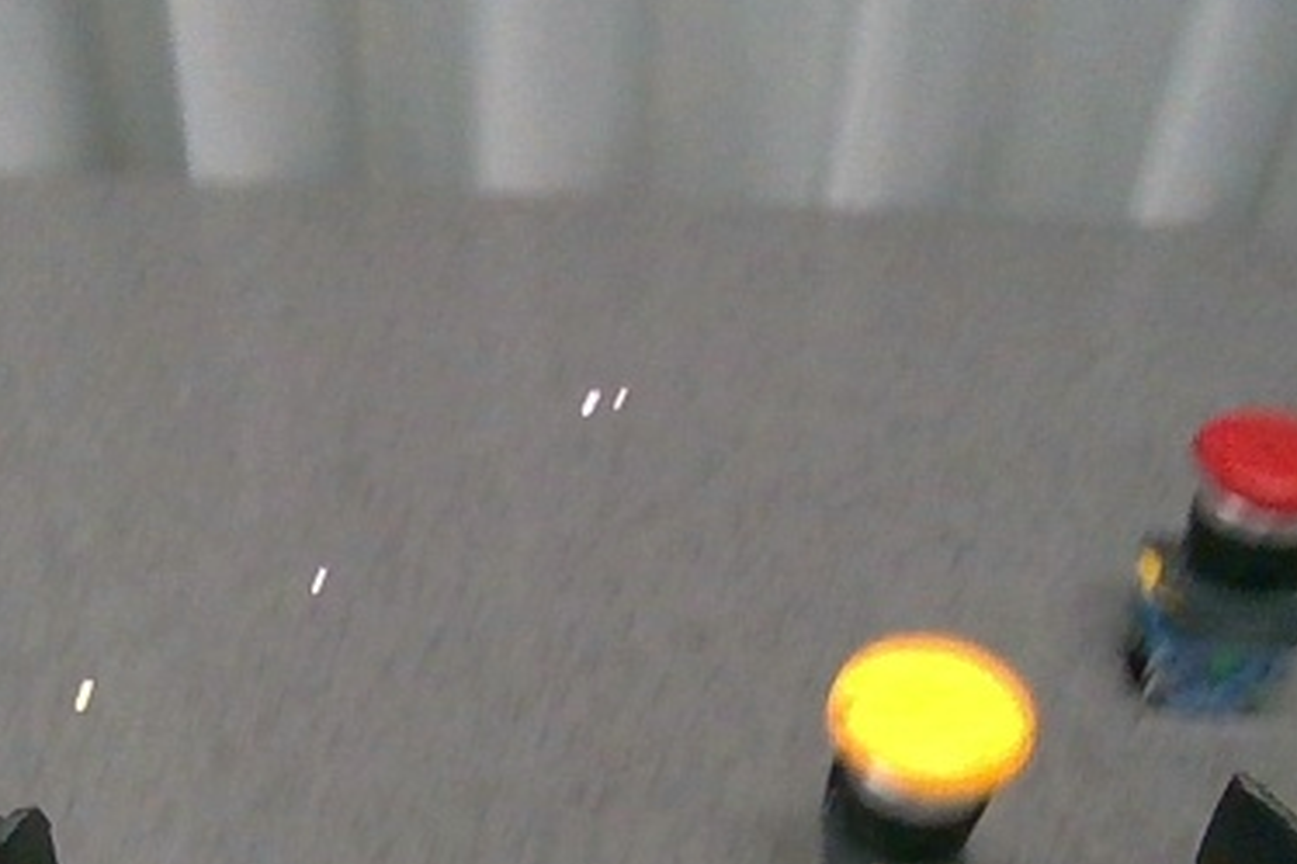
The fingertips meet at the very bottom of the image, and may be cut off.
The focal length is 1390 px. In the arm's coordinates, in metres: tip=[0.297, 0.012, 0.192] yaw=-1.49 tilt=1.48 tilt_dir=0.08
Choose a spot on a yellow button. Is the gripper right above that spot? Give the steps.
Yellow button: pixel (931, 720)
Going straight down, the gripper lands: below the picture
Error right in the picture ~ 0.076 m
Error up in the picture ~ 0.124 m
Picture right, in the arm's axes = (cos(yaw), sin(yaw)) = (cos(-1.49), sin(-1.49)) = (0.081, -0.997)
Picture up, in the arm's axes = (-sin(yaw), cos(yaw)) = (0.997, 0.081)
Move = error right * picture right + error up * picture up = 0.076 * (0.081, -0.997) + 0.124 * (0.997, 0.081) = (0.130, -0.066) m
New position = tip + move = (0.297, 0.012) + (0.130, -0.066) = (0.427, -0.054) m
Length of the move = sqrt(0.130**2 + (-0.066)**2) = 0.146 m
Lined up (within 0.02 m)? 0.146 >= 0.02, so no
